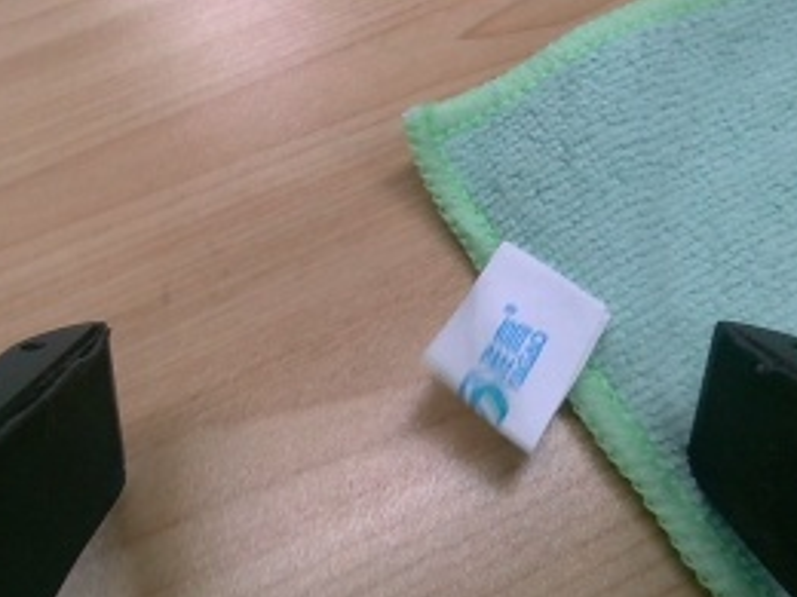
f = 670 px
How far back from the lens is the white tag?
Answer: approximately 9.8 cm
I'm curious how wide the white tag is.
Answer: approximately 2.0 cm
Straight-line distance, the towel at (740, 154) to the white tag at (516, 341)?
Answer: approximately 6.5 cm
